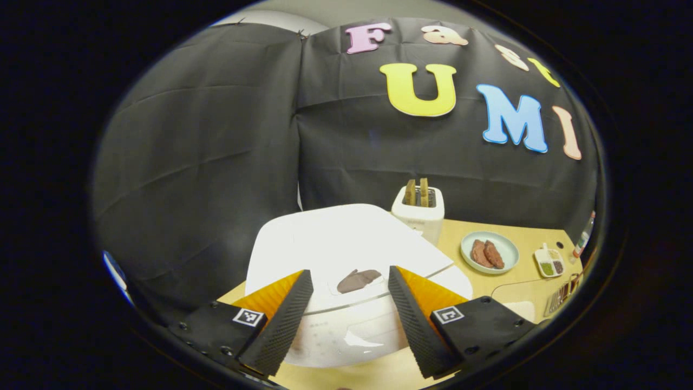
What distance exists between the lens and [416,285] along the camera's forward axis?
10.9 cm

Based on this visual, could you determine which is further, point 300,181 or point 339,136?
point 300,181

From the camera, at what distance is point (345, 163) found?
0.847 meters

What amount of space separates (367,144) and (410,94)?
338mm

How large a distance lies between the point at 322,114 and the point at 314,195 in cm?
53.7

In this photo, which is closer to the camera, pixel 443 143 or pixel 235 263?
pixel 443 143

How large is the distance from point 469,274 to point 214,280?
3.524 feet

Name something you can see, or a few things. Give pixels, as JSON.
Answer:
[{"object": "dark button", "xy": [358, 280]}, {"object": "white rice cooker", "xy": [346, 238]}]

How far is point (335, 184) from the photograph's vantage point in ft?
3.008

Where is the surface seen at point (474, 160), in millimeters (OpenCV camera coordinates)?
(521, -170, 552)

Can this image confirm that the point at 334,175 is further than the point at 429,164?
Yes

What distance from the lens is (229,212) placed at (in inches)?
27.35

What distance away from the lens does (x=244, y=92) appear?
1.983ft

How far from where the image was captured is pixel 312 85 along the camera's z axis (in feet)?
2.648

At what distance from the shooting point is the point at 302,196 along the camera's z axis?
107.5 centimetres

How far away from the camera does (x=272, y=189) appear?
2.924 ft

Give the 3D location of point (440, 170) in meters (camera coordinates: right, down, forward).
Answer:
(0.395, -0.126, 0.644)

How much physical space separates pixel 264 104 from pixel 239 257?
937 mm
